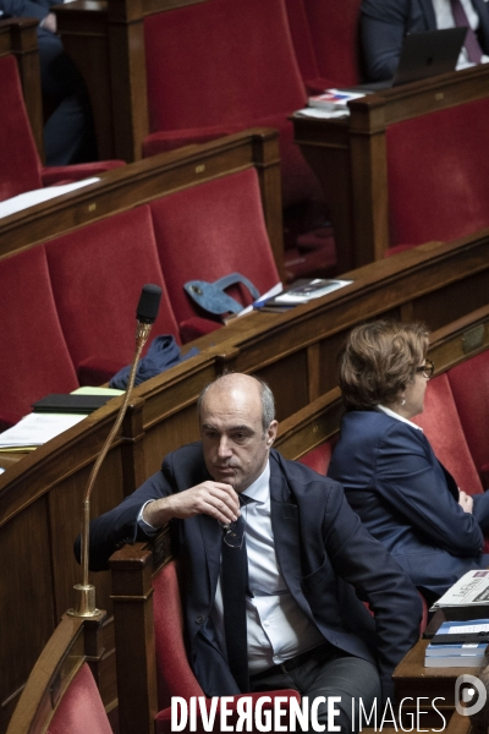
Find the distance between the microphone at <141, 338> and the camera. In cm, please. Approximately 385 cm
Please tell me the depth of the point at <308, 487> as seen from the camera. In cm, please. Approximately 398 cm
In three-dimensional space, how far apart are the microphone at <141, 338> and the point at <53, 543>? In cm, please. Approximately 63 cm
distance from camera to the point at <53, 543>? In cm, please. Approximately 425 cm
In three-dimensional space, how far apart are the point at <263, 466> and the point at <308, 487>? In cm, please. Approximately 10 cm
Camera distance of the point at <263, 466>? In cm, please. Approximately 399 cm
